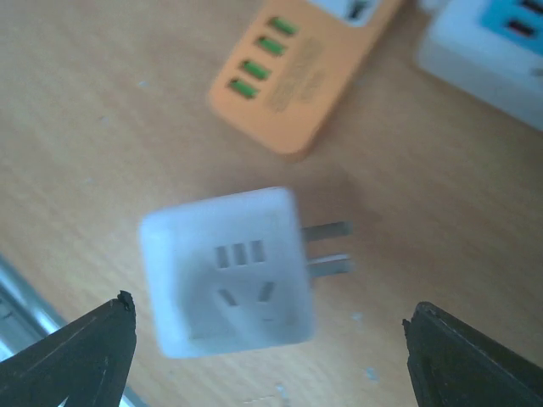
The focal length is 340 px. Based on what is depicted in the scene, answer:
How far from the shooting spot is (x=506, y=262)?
0.160 metres

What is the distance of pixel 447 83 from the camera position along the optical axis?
16.4 centimetres

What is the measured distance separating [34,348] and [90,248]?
0.422 ft

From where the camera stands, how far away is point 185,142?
176 millimetres

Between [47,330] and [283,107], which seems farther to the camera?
[47,330]

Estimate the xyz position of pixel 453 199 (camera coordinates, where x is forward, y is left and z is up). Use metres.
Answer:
(0.163, -0.091, 0.001)

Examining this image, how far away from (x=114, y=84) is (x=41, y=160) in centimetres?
6.0

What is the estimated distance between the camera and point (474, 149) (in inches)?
6.39

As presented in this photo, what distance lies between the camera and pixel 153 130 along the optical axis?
0.584ft

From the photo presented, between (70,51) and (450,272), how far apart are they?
0.763 ft

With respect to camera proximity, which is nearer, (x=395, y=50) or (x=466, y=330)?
(x=466, y=330)

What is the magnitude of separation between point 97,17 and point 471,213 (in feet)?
0.730

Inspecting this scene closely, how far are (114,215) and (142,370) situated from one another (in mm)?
85

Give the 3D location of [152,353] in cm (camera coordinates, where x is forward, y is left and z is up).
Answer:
(17.7, 6.2, -8.1)

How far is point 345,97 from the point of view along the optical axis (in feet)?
0.553

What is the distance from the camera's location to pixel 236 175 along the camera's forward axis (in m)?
0.174

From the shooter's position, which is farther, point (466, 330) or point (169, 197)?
point (169, 197)

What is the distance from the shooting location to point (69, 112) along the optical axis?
183 millimetres

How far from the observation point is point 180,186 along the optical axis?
0.579 feet

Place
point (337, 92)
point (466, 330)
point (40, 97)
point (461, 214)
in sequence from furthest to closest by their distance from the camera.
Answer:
point (40, 97)
point (461, 214)
point (337, 92)
point (466, 330)

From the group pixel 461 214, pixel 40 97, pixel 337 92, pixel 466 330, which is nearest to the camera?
pixel 466 330

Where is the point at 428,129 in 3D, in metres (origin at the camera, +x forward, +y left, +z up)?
(0.164, -0.079, 0.036)

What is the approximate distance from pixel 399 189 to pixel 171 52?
0.455 feet
